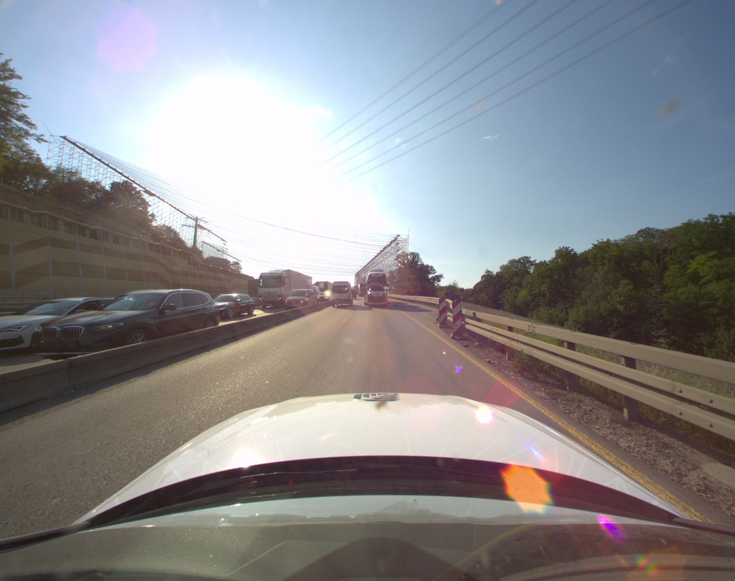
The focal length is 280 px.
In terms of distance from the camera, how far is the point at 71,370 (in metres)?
4.46

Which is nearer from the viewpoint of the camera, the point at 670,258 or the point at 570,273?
the point at 570,273

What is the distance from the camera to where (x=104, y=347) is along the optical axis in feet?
20.1

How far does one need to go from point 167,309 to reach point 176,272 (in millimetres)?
86145

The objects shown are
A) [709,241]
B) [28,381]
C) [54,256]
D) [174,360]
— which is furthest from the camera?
[709,241]

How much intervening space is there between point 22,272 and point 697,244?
480ft

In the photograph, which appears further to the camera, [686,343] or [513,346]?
[686,343]

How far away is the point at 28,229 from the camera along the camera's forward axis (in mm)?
41978

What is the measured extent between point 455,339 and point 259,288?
23093 mm

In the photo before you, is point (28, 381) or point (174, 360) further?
point (174, 360)

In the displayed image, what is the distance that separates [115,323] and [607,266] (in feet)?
259

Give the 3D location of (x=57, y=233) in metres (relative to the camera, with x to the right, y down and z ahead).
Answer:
(-52.98, -9.27, 46.29)

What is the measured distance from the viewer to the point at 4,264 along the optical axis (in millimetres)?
38409

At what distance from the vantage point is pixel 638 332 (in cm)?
4555

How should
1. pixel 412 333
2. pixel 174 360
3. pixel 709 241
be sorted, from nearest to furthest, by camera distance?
pixel 174 360 → pixel 412 333 → pixel 709 241

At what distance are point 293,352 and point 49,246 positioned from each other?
63.5m

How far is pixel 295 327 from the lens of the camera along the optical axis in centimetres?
1232

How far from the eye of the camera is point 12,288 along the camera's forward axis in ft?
128

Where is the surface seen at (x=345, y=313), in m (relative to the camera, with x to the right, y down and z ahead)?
(-1.97, 1.75, 20.10)

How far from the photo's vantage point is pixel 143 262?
6497 cm

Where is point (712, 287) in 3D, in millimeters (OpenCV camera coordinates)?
(48692, -149, 39363)

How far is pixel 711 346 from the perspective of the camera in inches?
1480

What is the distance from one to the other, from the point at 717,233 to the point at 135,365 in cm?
12420
